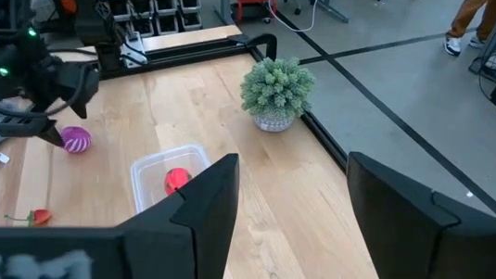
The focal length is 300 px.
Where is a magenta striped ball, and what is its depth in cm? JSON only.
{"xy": [75, 135], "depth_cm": 54.3}
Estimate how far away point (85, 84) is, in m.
0.470
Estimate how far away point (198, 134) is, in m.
0.616
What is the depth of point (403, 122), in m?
1.948
